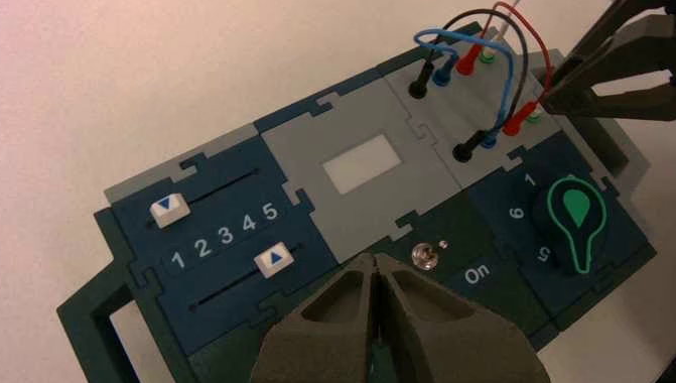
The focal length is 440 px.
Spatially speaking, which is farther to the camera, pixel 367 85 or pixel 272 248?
pixel 367 85

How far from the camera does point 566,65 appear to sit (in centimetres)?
27.6

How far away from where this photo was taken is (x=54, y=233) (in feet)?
1.100

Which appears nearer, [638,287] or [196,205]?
[196,205]

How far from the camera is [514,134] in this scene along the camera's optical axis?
0.318 meters

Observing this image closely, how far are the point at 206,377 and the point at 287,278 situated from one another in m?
0.069

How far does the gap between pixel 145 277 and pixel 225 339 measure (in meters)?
0.058

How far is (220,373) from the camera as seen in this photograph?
240mm

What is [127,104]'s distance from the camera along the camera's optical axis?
0.376 meters

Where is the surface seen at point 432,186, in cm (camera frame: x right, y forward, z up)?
(6.4, 29.6, 0.3)

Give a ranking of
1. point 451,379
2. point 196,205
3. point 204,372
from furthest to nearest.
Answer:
point 196,205 → point 204,372 → point 451,379

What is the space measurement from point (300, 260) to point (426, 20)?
0.308 m

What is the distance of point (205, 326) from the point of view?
0.247 metres

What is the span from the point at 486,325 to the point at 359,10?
41.3 centimetres

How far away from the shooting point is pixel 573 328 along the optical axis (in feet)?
1.204

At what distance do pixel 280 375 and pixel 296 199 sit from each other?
0.694 feet

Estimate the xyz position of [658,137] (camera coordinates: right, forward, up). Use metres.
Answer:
(0.332, 0.442, 0.056)

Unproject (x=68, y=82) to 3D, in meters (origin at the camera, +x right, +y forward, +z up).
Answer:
(-0.231, 0.375, 0.094)

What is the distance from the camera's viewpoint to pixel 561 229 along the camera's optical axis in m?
0.273

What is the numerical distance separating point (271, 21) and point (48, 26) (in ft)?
0.644

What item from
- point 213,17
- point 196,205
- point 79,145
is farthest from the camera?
point 213,17

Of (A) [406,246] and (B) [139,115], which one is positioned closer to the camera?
(A) [406,246]

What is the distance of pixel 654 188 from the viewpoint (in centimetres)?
42.1
